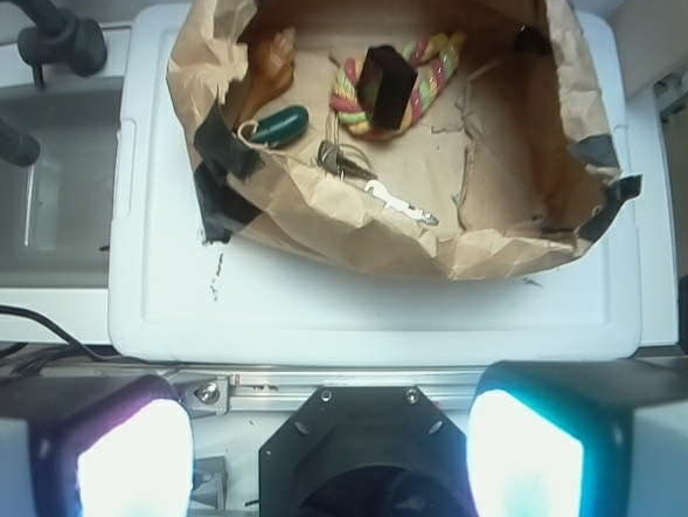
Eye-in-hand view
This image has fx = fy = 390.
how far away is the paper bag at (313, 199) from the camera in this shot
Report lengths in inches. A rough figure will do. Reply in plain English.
The camera sees the paper bag at (313, 199) at a depth of 8 inches.

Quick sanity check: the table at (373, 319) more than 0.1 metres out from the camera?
Yes.

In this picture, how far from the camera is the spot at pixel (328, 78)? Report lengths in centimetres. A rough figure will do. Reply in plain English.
From where the picture was taken, the spot at pixel (328, 78) is about 30 centimetres away.

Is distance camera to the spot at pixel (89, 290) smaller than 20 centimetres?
No.

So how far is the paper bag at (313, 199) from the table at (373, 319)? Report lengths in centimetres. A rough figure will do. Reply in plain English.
The direct distance between the paper bag at (313, 199) and the table at (373, 319) works out to 13 centimetres.

